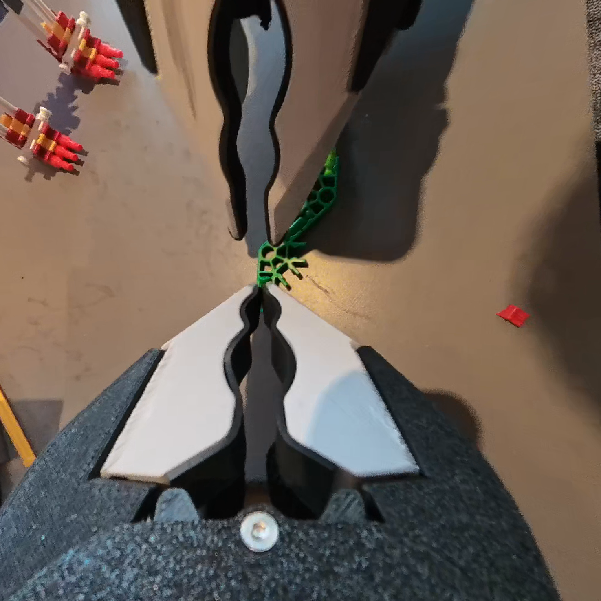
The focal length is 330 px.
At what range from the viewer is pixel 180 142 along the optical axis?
18.3 centimetres

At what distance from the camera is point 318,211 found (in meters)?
0.163

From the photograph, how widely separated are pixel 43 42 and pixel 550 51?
25.2cm

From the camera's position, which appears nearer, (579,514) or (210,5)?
(210,5)

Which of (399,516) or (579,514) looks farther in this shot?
(579,514)

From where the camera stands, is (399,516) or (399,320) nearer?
(399,516)

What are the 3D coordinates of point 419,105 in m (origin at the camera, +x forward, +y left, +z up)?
(0.167, -0.053, 0.090)

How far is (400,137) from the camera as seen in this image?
16.6 centimetres

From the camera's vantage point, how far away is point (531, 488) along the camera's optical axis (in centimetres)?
13.8

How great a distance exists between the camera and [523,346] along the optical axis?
0.146 metres

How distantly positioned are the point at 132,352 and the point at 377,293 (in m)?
0.132

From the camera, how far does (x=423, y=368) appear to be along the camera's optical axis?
0.150m

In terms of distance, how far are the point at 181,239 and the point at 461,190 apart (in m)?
0.137

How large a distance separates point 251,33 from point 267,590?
233 millimetres

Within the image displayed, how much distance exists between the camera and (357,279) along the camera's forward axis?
0.159m

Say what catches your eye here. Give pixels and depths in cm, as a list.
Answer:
- small red block (513,314): 14.6 cm

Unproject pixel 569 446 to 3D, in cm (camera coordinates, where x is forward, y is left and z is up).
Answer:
(13.9, -10.5, -5.8)

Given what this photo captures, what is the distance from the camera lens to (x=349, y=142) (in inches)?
6.66
